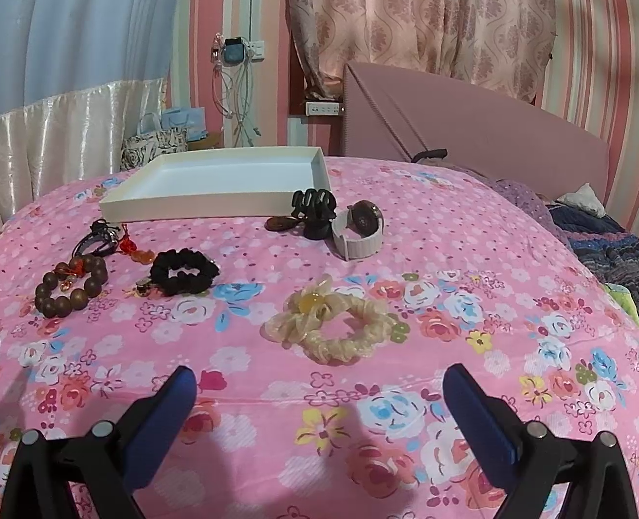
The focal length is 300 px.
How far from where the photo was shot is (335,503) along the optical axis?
111 millimetres

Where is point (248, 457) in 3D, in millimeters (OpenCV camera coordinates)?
(-38, 104, 129)

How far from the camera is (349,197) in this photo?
1.400 feet

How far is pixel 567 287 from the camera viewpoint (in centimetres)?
26.3

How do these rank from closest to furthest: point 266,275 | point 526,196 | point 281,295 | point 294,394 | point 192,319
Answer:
point 294,394 → point 192,319 → point 281,295 → point 266,275 → point 526,196

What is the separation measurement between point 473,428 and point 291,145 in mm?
1368

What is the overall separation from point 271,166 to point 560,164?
1.77m

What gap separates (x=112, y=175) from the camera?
1.744 feet

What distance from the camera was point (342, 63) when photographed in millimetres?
1115

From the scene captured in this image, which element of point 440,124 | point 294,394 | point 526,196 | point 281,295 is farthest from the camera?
point 440,124

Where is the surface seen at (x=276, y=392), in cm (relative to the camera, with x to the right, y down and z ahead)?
(-2.6, 8.0, 16.7)

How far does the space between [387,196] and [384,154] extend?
0.88 m

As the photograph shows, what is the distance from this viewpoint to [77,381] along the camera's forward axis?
0.15m

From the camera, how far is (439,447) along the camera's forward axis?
135 millimetres

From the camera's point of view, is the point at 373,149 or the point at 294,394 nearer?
the point at 294,394

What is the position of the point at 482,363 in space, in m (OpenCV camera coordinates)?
(0.120, 0.075, 0.187)

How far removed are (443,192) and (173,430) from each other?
495mm

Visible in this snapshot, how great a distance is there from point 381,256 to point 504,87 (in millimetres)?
1570

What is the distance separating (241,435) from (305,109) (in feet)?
4.32

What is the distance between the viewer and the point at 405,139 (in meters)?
1.20

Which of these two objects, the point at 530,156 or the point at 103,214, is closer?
the point at 103,214

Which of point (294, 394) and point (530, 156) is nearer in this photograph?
point (294, 394)

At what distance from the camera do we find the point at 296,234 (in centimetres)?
33.4
